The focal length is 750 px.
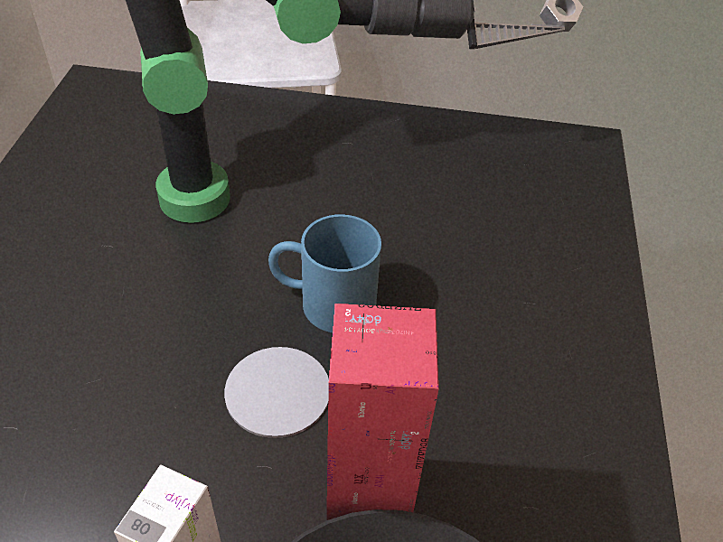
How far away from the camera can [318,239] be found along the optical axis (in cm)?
79.5

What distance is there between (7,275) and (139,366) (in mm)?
205

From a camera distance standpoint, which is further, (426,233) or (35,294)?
(426,233)

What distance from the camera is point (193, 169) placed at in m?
0.865

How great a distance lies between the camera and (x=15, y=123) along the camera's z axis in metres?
1.075

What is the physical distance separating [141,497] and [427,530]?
25.8 cm

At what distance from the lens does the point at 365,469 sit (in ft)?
1.911

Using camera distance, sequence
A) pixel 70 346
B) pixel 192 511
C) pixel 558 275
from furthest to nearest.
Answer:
pixel 558 275 → pixel 70 346 → pixel 192 511

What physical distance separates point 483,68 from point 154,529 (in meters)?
2.611

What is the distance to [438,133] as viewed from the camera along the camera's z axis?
3.428 ft

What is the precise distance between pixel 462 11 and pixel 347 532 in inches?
20.98

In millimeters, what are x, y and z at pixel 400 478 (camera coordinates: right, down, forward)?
(31, 163, 591)

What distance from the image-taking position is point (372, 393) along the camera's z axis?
1.656 ft

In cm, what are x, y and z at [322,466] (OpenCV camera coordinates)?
(-3.6, 18.1, 69.6)

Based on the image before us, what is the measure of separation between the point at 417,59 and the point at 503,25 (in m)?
2.089

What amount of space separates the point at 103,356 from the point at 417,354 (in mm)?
396

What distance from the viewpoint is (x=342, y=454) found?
0.567 metres

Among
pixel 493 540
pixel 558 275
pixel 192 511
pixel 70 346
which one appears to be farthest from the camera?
pixel 558 275

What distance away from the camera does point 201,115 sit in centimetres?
83.0

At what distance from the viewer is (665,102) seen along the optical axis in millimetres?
2720

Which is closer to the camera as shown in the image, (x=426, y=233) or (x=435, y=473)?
(x=435, y=473)

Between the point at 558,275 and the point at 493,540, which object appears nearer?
the point at 493,540

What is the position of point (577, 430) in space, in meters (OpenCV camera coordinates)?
(0.210, 0.155, 0.733)
